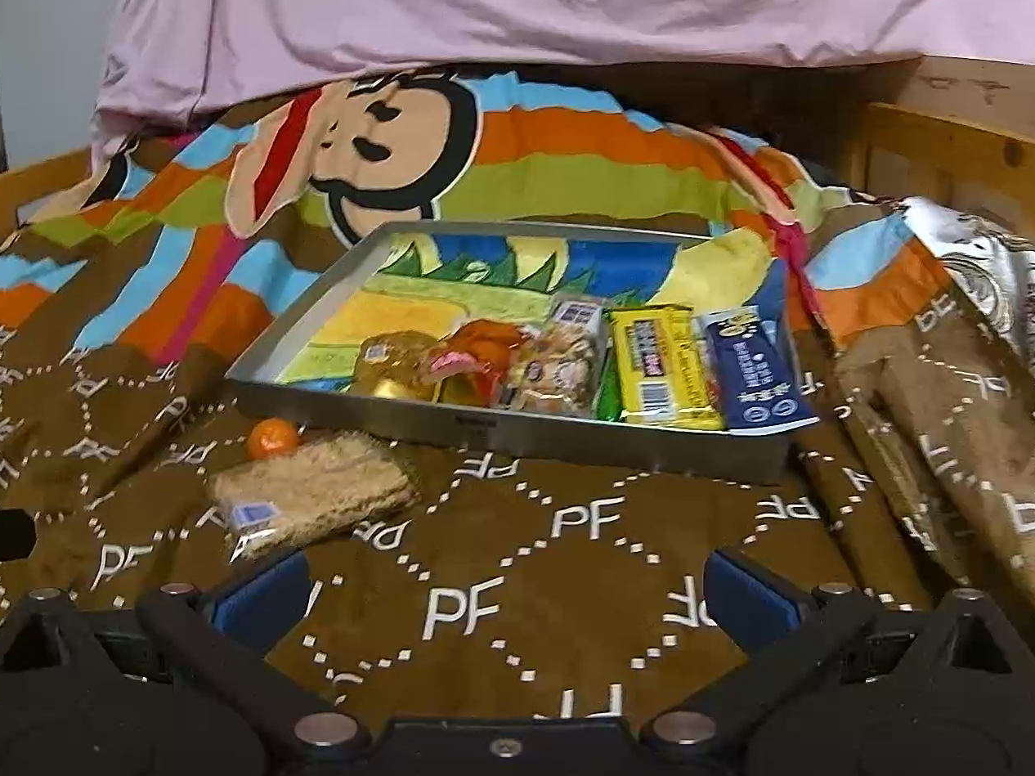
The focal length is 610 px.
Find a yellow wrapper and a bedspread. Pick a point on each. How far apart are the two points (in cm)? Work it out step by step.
Yellow wrapper: at (656, 348), depth ≈ 34.5 cm
Bedspread: at (60, 389), depth ≈ 36.4 cm
Difference in the image plane ≈ 41.7 cm
Depth difference = 36.4 - 34.5 = 1.9 cm
Distance = sqrt(difference in the image plane^2 + depth difference^2) = sqrt(41.7^2 + 1.9^2) = 41.7 cm
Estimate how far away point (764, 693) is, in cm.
6.1
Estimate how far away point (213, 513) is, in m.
0.29
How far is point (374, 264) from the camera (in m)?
0.54
